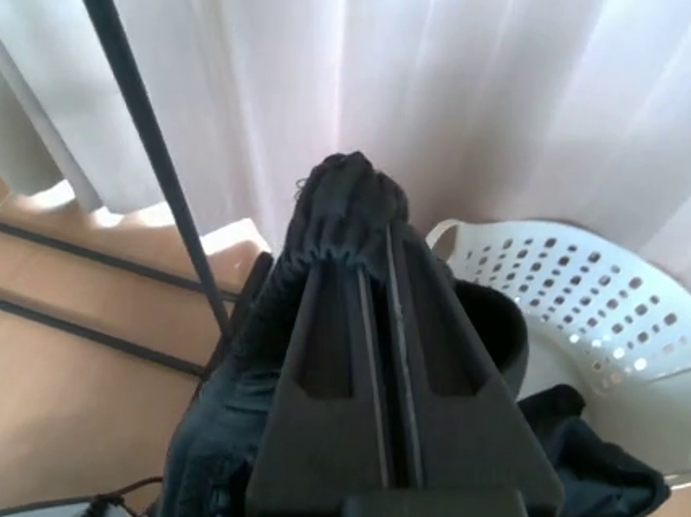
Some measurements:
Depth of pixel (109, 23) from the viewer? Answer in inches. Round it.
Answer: around 17 inches
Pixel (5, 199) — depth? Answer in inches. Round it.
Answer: around 47 inches
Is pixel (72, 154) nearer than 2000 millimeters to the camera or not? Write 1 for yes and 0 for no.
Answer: 1
